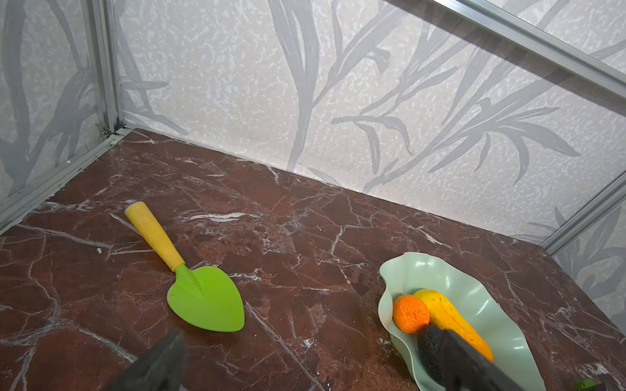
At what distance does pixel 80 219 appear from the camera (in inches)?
13.22

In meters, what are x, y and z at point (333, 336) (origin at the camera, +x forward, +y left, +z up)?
(0.332, -0.027, -0.173)

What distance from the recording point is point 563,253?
0.75 m

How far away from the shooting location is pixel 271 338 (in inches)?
11.99

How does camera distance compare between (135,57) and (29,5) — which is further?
(135,57)

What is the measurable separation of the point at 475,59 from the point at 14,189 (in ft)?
2.70

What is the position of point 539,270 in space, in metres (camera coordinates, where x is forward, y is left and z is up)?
(0.642, -0.571, -0.178)

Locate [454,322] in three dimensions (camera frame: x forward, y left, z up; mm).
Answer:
(361, -202, -169)

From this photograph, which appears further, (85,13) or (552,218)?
(552,218)

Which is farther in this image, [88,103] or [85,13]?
[88,103]

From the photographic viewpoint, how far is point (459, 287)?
41.6 cm

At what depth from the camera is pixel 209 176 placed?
488 mm

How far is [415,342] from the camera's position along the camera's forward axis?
0.36 meters

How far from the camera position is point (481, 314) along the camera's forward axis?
1.298ft

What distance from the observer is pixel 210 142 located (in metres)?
0.59

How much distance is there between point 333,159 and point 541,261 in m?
0.62

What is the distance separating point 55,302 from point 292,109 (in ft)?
1.52

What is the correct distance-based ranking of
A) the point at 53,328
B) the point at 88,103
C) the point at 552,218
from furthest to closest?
the point at 552,218
the point at 88,103
the point at 53,328

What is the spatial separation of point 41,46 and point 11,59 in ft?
0.16

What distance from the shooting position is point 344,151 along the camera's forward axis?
613 millimetres

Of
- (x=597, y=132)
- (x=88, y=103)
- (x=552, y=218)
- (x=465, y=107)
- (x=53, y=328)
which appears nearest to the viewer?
(x=53, y=328)

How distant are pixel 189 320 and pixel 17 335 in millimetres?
145

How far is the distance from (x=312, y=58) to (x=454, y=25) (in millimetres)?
270
